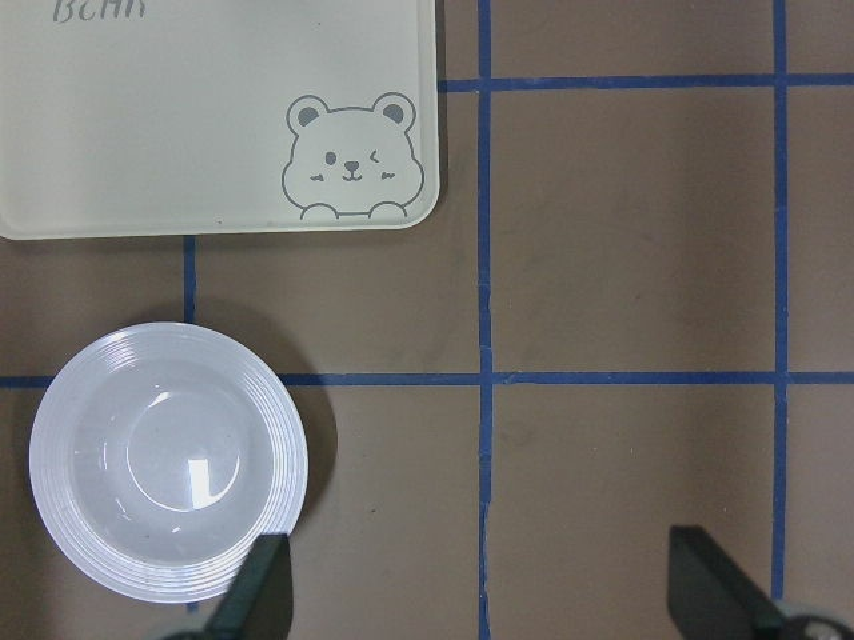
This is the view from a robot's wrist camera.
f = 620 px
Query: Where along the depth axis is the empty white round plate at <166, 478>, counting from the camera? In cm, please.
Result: 51.1
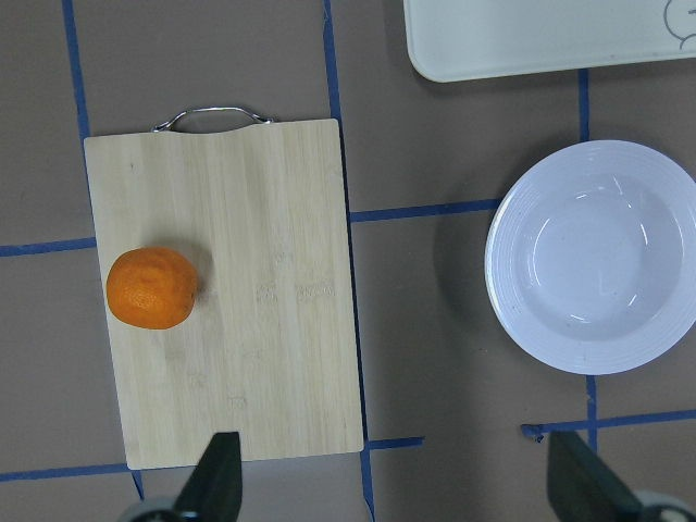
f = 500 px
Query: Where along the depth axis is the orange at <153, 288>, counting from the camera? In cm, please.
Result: 42.3
